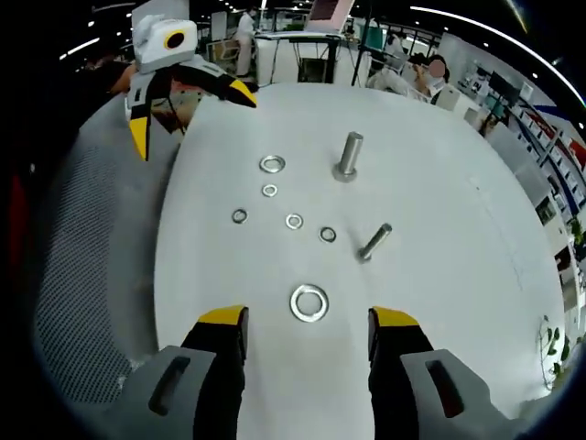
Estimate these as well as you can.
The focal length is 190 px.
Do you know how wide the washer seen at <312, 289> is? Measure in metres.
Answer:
Around 0.034 m across.
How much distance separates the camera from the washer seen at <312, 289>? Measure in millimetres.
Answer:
I'd estimate 173 mm.
